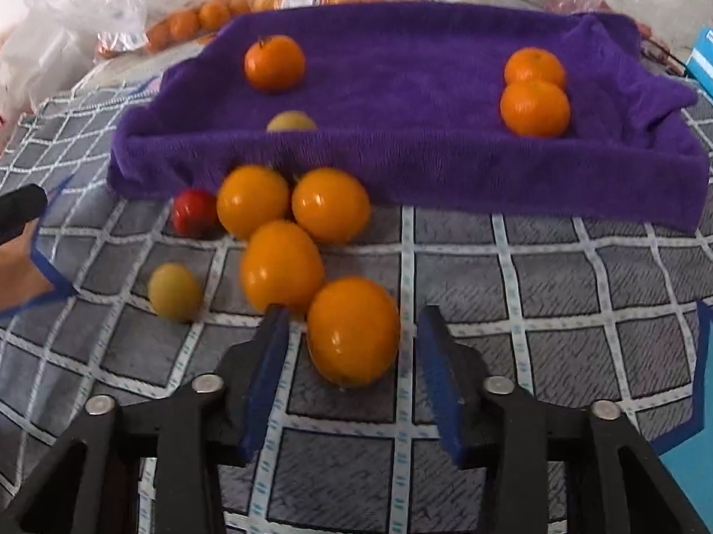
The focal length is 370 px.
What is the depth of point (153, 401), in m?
0.069
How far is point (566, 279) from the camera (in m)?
0.135
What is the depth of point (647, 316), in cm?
11.5
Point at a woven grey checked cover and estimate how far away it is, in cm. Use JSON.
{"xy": [351, 498], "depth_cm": 8.9}
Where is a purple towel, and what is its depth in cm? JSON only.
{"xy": [401, 90], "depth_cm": 23.1}
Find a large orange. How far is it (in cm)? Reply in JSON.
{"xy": [354, 316], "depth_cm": 11.0}
